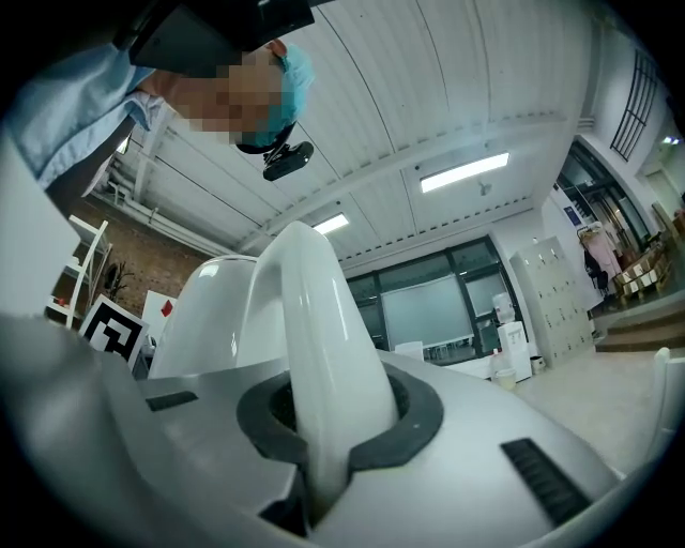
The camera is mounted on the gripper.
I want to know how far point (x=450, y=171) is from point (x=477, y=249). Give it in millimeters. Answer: 2238 millimeters.
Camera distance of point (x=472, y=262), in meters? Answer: 2.798 meters.
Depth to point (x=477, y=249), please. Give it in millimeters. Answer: 2816 millimeters.
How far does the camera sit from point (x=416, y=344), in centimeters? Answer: 211.9 centimeters.
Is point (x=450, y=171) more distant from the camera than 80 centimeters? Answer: Yes.
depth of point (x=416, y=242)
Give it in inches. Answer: 123.2 inches.
